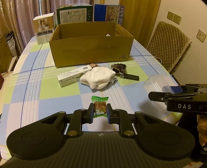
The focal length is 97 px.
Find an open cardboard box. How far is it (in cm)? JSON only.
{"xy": [90, 51], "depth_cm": 37.2}
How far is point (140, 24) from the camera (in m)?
0.830
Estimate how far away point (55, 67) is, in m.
0.395
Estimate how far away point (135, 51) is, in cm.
53.2
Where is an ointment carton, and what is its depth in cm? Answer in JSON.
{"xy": [72, 76], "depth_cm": 32.1}
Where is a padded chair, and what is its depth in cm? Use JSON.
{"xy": [168, 44], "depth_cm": 72.6}
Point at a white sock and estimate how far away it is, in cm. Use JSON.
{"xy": [98, 79], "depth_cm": 30.0}
